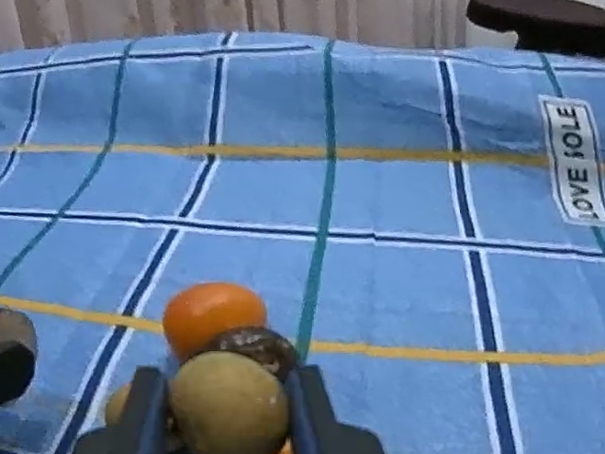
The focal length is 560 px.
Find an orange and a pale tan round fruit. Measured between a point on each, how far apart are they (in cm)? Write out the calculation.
Orange: at (205, 309), depth: about 20.4 cm
Pale tan round fruit: at (230, 408), depth: about 10.9 cm
Difference in the image plane: about 1.2 cm
Depth difference = 20.4 - 10.9 = 9.5 cm
Straight-line distance = sqrt(difference in the image plane^2 + depth difference^2) = sqrt(1.2^2 + 9.5^2) = 9.6 cm
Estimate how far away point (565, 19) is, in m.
1.555
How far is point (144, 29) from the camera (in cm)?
133.8
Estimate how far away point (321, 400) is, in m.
0.105
